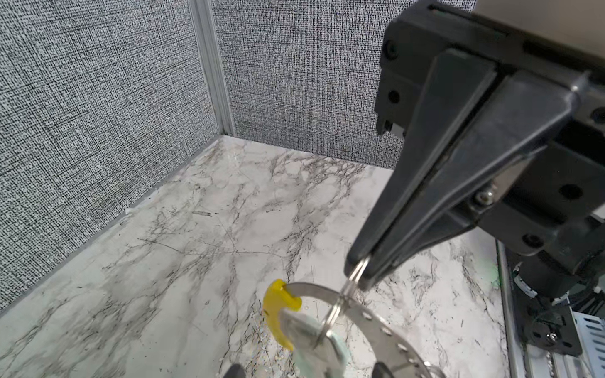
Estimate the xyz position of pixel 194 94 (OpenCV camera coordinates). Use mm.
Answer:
(-288, -230, 775)

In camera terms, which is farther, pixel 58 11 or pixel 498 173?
pixel 58 11

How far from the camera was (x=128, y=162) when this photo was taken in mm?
624

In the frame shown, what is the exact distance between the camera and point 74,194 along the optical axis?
53.1cm

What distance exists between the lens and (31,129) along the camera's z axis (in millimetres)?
466

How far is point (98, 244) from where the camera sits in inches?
20.49

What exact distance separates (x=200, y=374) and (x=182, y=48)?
679 millimetres

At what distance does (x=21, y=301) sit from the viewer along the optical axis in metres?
0.449

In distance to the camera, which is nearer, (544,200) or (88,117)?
(544,200)

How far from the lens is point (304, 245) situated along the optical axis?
1.652 feet

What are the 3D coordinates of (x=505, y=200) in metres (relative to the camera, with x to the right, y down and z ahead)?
(0.090, 0.005, 0.122)

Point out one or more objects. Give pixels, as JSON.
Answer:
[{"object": "small split ring", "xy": [349, 305]}, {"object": "keyring", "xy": [381, 330]}]

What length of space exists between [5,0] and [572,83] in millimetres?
637

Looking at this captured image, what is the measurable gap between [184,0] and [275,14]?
218 mm

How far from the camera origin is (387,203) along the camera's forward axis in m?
0.089

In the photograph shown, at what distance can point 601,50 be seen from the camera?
0.095 m

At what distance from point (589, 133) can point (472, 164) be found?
56mm
